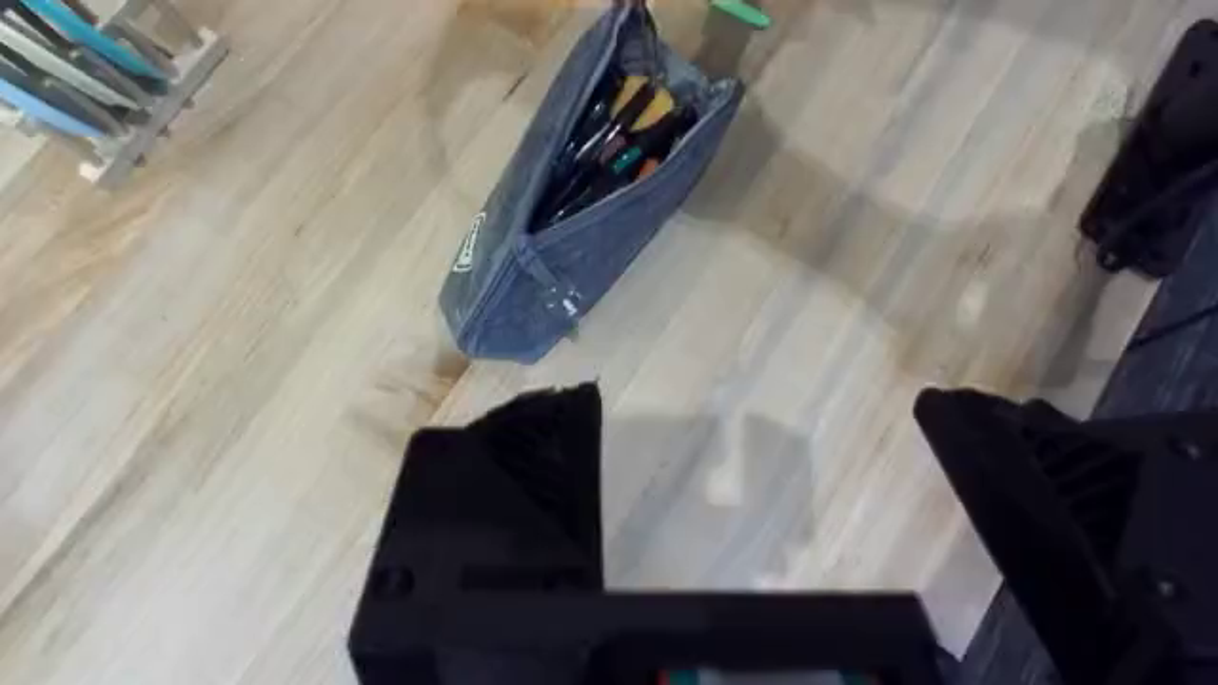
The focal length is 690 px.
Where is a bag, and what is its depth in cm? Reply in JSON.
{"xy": [530, 278], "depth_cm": 37.4}
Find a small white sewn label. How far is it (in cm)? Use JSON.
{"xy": [463, 265], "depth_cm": 41.5}
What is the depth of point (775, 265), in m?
0.47
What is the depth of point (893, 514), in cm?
44.4
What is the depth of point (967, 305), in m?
0.47
